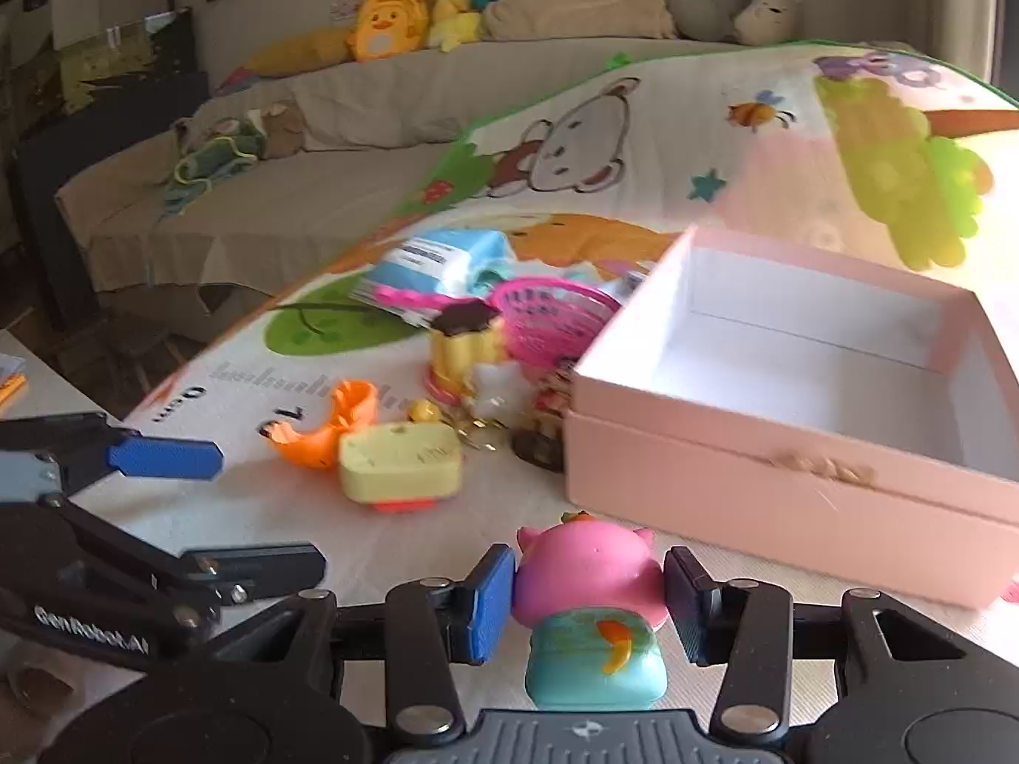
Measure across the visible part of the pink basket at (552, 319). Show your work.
Real span ≈ 6.1 cm
Edge pixels: (504, 335), (606, 293)
Apparent span = √((606 - 504)² + (335 - 293)²) = 110 px
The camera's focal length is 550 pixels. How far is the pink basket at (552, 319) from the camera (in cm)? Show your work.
Depth = focal length · real span / apparent span = 550 · 6.1 / 110 = 30.5 cm
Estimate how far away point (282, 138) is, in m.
1.384
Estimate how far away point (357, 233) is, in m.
0.844
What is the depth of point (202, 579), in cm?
11.8
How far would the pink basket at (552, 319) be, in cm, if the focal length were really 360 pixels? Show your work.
Depth = focal length · real span / apparent span = 360 · 6.1 / 110 = 20.0 cm
